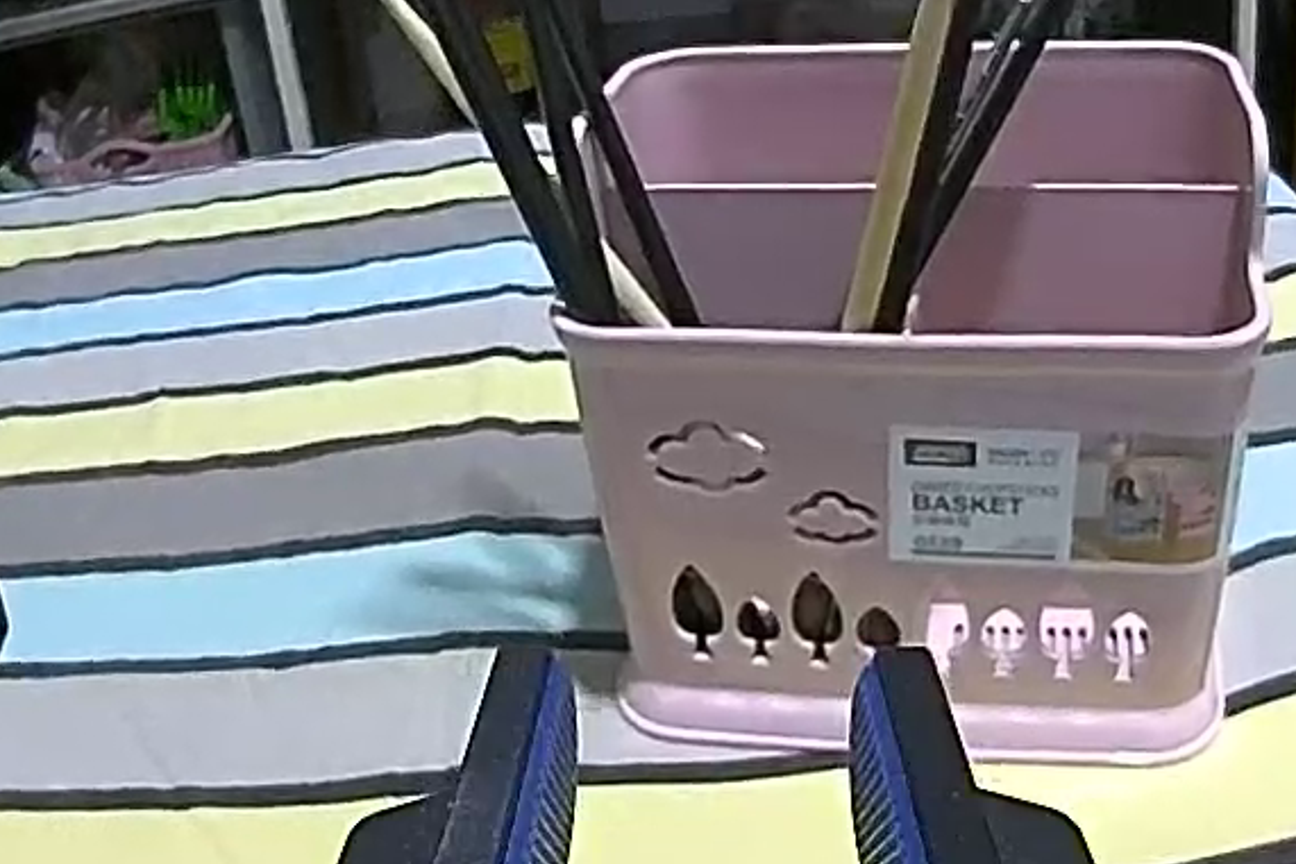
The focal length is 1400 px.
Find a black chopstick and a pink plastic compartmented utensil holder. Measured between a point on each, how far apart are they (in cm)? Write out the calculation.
Black chopstick: pixel (566, 44), depth ≈ 30.0 cm
Pink plastic compartmented utensil holder: pixel (1006, 484), depth ≈ 27.7 cm
Offset in the image plane ≈ 13.0 cm
Depth offset = 30.0 − 27.7 = 2.3 cm
Total distance = √(offset in the image plane² + depth offset²) = √(13.0² + 2.3²) = 13.2 cm
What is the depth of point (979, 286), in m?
0.30
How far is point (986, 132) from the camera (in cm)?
26.8
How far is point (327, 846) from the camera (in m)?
0.30
